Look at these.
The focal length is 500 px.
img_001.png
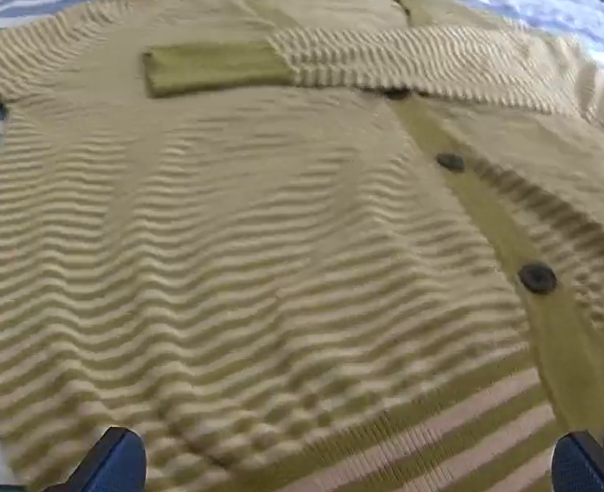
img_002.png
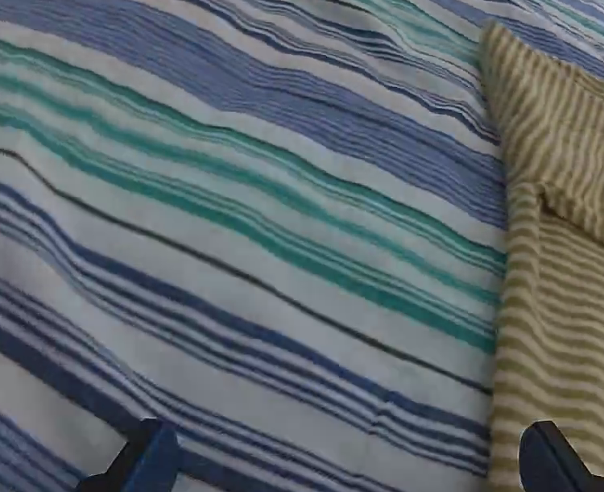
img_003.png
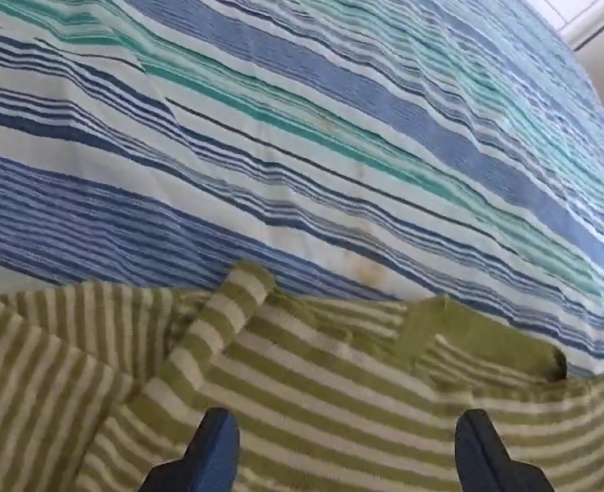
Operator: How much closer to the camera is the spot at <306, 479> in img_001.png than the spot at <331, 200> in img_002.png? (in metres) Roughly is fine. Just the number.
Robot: 0.05
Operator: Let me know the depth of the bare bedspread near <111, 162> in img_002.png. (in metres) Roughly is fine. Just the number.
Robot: 0.17
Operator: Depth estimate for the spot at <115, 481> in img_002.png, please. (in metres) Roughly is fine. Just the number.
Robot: 0.08
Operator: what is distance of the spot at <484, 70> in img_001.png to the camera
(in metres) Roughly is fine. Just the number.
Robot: 0.37
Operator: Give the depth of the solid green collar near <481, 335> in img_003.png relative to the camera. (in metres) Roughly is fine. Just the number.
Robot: 0.27
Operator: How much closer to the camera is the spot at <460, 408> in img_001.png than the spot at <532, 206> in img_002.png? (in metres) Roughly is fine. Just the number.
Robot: 0.05
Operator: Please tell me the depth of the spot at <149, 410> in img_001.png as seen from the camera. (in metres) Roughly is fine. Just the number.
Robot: 0.13
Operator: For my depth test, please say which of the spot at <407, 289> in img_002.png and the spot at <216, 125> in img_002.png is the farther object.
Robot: spot at <216, 125> in img_002.png
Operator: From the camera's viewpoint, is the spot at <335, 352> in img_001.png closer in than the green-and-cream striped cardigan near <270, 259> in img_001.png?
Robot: Yes
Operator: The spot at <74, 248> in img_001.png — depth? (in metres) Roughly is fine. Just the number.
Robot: 0.18
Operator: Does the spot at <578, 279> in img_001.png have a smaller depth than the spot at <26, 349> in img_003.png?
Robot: No
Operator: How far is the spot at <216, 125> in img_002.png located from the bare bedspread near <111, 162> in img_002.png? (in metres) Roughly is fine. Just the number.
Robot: 0.05
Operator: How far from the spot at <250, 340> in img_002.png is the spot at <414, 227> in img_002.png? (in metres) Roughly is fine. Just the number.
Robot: 0.08
